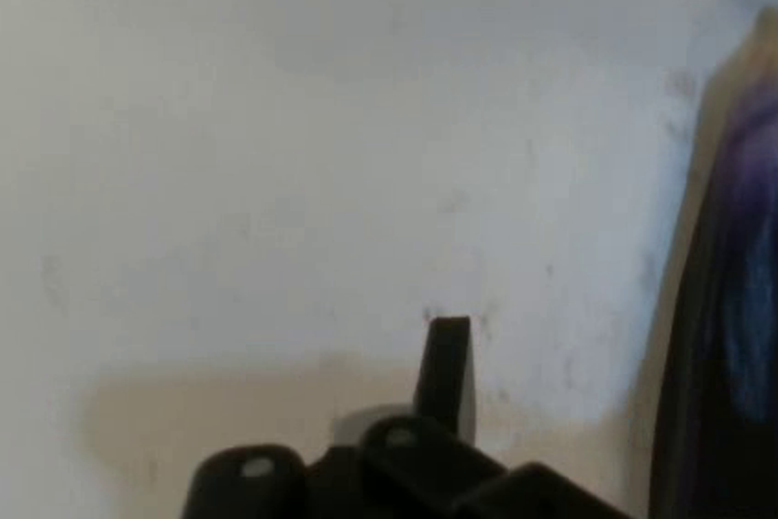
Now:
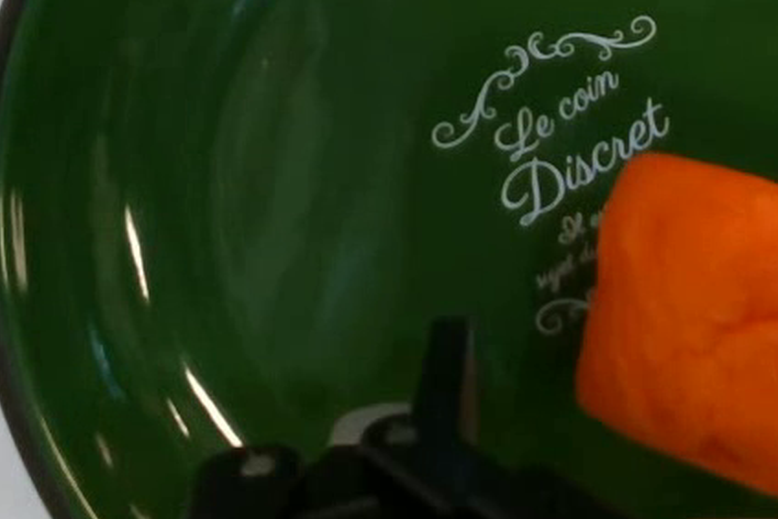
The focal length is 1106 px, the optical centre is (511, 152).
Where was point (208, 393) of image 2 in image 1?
out of view
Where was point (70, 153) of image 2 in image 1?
out of view
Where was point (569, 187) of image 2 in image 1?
out of view
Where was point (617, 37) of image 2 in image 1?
out of view
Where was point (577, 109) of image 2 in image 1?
out of view
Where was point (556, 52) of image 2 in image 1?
out of view
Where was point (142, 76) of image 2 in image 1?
out of view
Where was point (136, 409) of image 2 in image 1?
out of view
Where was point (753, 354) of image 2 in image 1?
out of view
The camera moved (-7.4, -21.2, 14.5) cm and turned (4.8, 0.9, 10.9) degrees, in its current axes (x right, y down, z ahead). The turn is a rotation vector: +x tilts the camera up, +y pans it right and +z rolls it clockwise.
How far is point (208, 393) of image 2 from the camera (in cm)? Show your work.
Same point in image 1: out of view, so can't triangulate
Depth ≈ 22.0 cm
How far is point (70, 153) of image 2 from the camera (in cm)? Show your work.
Same point in image 1: out of view, so can't triangulate
Depth ≈ 21.7 cm
